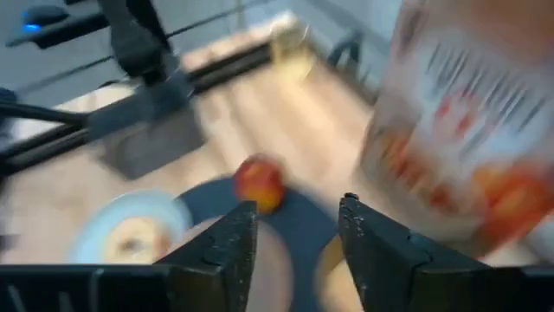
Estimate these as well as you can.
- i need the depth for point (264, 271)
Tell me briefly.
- The camera is separated from point (264, 271) by 37.7 centimetres.
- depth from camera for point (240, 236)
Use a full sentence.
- The distance from the camera to point (240, 236) comes out to 7.5 centimetres.
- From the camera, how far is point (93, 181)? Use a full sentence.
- The estimated depth of point (93, 181) from the camera is 54.6 centimetres.
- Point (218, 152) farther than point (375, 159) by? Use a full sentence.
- How much farther point (218, 152) is than point (375, 159) from the camera: 12.8 centimetres.
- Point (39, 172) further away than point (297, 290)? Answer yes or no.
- Yes
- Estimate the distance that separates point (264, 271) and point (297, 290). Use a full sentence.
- The segment joining point (264, 271) and point (297, 290) has a length of 5.3 centimetres.
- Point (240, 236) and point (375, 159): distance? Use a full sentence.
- The segment joining point (240, 236) and point (375, 159) has a length of 37.9 centimetres.
